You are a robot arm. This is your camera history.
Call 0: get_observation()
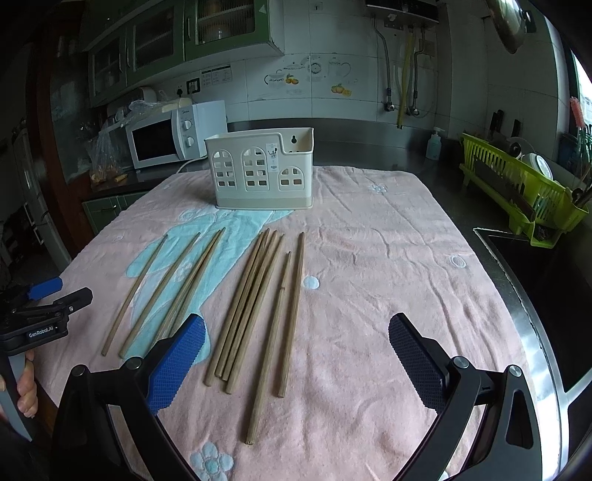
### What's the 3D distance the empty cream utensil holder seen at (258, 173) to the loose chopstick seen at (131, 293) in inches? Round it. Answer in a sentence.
The straight-line distance between the empty cream utensil holder seen at (258, 173) and the loose chopstick seen at (131, 293) is 11 inches.

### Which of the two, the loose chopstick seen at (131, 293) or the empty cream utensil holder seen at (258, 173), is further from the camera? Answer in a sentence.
Of the loose chopstick seen at (131, 293) and the empty cream utensil holder seen at (258, 173), the more distant from the viewpoint is the empty cream utensil holder.

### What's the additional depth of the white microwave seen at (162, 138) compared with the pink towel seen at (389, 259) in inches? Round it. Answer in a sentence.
Along the optical axis, the white microwave seen at (162, 138) is offset behind the pink towel seen at (389, 259) by 20 inches.

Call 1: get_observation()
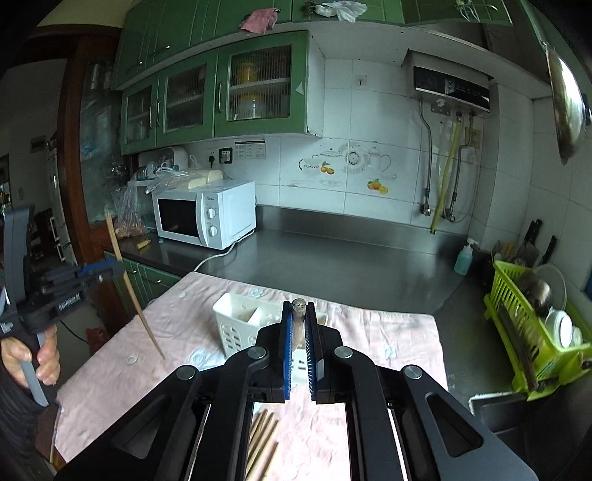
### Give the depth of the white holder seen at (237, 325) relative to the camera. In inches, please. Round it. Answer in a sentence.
The depth of the white holder seen at (237, 325) is 14 inches.

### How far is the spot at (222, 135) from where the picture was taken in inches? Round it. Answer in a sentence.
The spot at (222, 135) lies at roughly 30 inches from the camera.

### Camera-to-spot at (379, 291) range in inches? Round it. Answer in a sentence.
In this image, the depth of the spot at (379, 291) is roughly 28 inches.

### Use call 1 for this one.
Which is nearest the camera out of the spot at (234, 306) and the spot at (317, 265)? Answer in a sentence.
When the spot at (234, 306) and the spot at (317, 265) are compared by distance to the camera, the closer is the spot at (234, 306).

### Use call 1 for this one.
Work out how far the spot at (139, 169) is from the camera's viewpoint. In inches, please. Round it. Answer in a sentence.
From where the picture was taken, the spot at (139, 169) is about 43 inches away.

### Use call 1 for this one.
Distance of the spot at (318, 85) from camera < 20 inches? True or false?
false

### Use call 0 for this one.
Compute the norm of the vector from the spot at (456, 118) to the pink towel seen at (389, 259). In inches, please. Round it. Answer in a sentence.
The distance separating the spot at (456, 118) and the pink towel seen at (389, 259) is roughly 39 inches.

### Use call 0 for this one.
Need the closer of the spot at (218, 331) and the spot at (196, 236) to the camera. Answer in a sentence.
Of the spot at (218, 331) and the spot at (196, 236), the one in front from the camera's view is the spot at (218, 331).

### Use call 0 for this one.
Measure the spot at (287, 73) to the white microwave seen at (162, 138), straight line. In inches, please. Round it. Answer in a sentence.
The spot at (287, 73) and the white microwave seen at (162, 138) are 27 inches apart.

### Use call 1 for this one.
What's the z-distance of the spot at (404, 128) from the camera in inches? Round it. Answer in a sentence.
The depth of the spot at (404, 128) is 32 inches.

